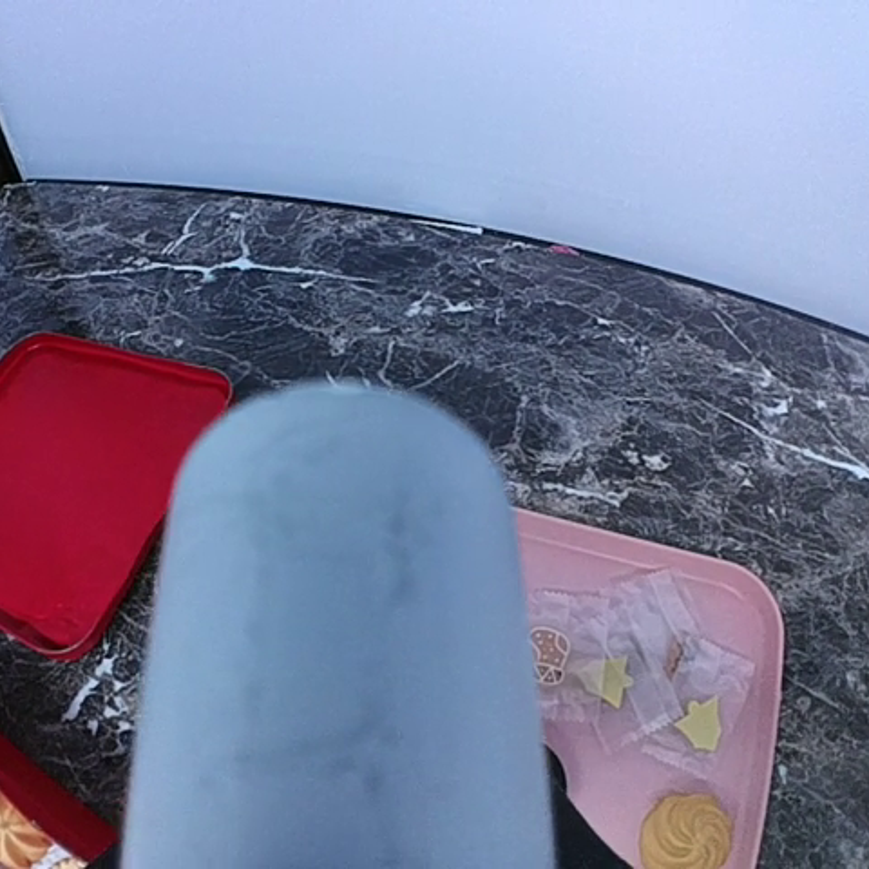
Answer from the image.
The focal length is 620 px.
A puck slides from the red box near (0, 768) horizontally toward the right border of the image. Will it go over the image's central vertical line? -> yes
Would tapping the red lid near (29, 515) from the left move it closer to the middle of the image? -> yes
